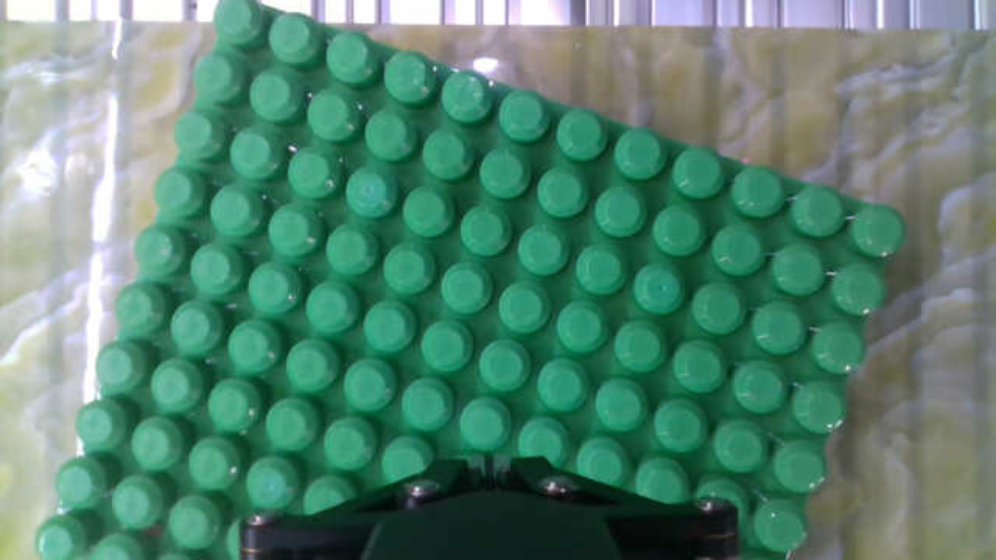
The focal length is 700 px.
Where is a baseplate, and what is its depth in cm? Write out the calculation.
Position in the image: (461, 273)
Opposite edges: (139, 275), (807, 495)
Size in the image = √((807 - 139)² + (495 - 275)²) = 703 px
Real size ≈ 36.5 cm
Depth = focal length × real size / size in the image = 700 × 36.5 / 703 = 36.3 cm
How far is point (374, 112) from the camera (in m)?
0.377
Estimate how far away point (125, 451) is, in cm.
37.3
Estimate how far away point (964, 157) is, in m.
0.426
